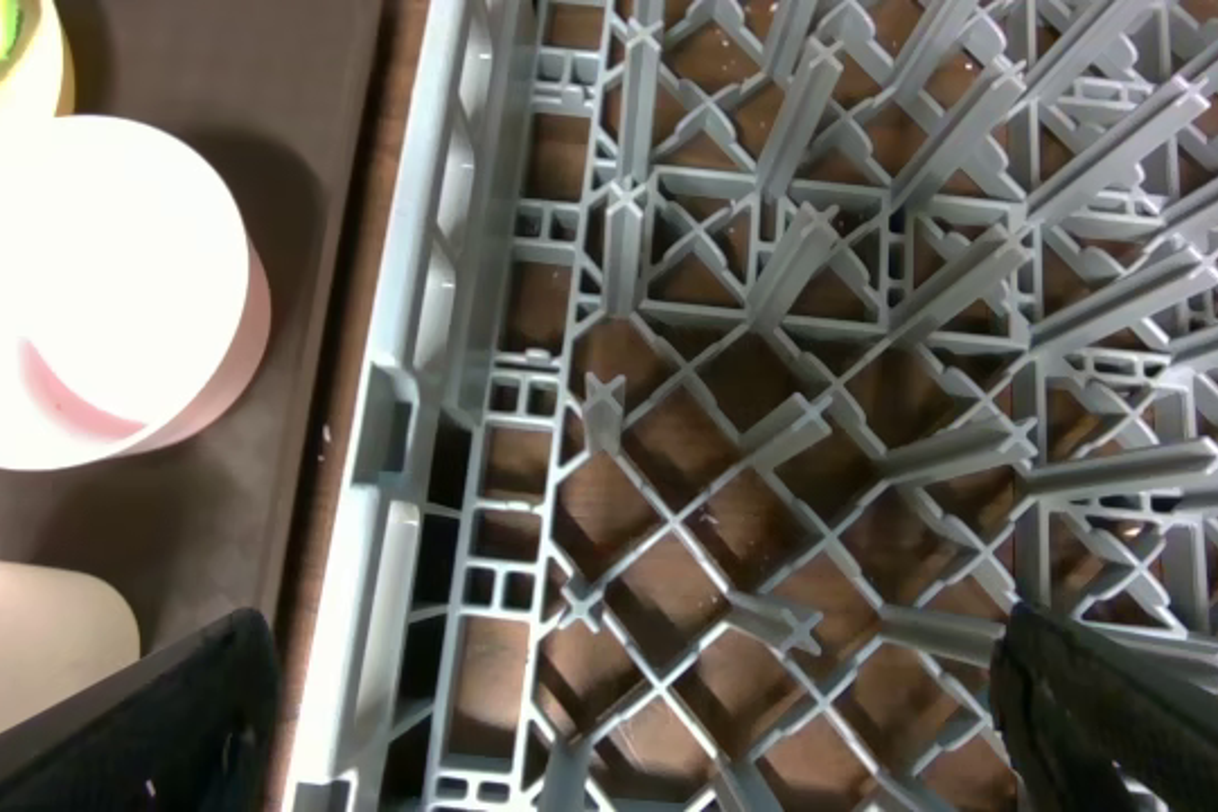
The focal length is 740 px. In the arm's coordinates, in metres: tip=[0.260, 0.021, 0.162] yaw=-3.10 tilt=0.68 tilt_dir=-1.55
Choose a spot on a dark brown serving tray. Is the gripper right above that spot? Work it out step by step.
Dark brown serving tray: at (240, 71)
Spot straight below the gripper: (613, 618)
Gap right in the image ≈ -0.158 m
Gap up in the image ≈ 0.217 m
Image right, in the arm's axes = (cos(yaw), sin(yaw)) = (cos(-3.10), sin(-3.10)) = (-0.999, -0.042)
Image up, in the arm's axes = (-sin(yaw), cos(yaw)) = (0.042, -0.999)
Move = gap right · image right + gap up · image up = -0.158 · (-0.999, -0.042) + 0.217 · (0.042, -0.999) = (0.167, -0.210) m
Goal = tip + move = (0.260, 0.021) + (0.167, -0.210) = (0.427, -0.189) m
Length of the move = √(0.167² + (-0.210)²) = 0.268 m
Lined up (within 0.02 m)? 0.268 ≥ 0.02, so no
